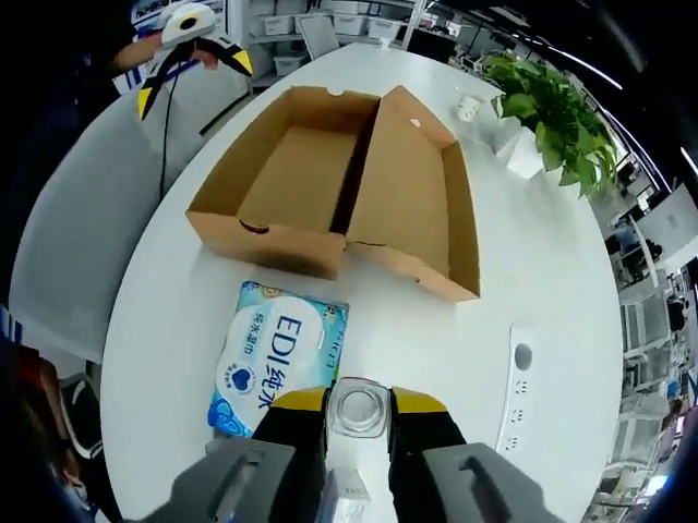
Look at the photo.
I'd like the distance from the camera to the box at (295, 174). (in m) No need to be exact. Number only.
Answer:
0.30
If I'm looking through this camera, how far away is the socket plate at (521, 360)? (in m) No need to be exact. Number only.
Answer:
0.26
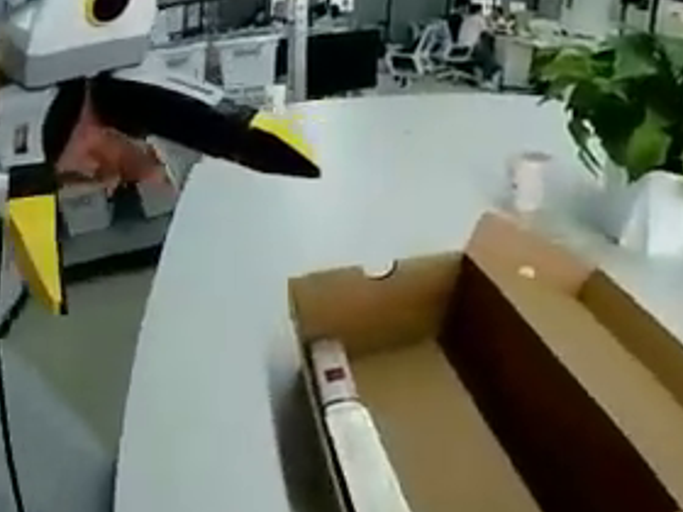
I'd like the distance from the camera to the point at (669, 164). (in m) No need to be exact. Number only.
Answer:
0.52
If I'm looking through this camera, how far away is the point at (215, 505)? (in m) No need to be exact. Number only.
Answer:
0.32
